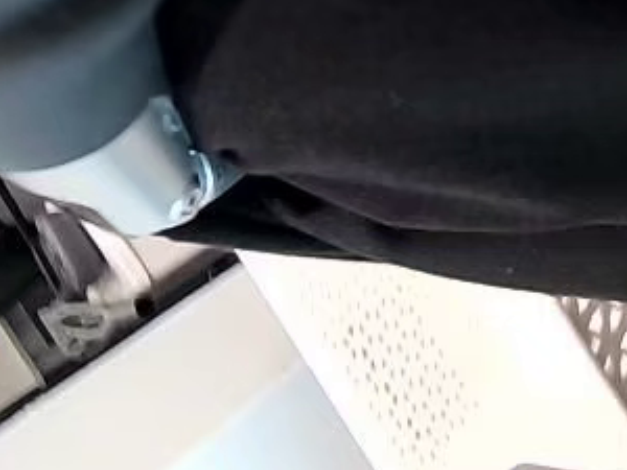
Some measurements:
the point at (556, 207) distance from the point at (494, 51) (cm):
2.6
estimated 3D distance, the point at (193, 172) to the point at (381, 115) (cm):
4.1
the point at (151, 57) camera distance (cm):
9.3
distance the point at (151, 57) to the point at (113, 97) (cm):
0.8
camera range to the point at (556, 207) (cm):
9.0
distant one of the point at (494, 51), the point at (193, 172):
point at (193, 172)
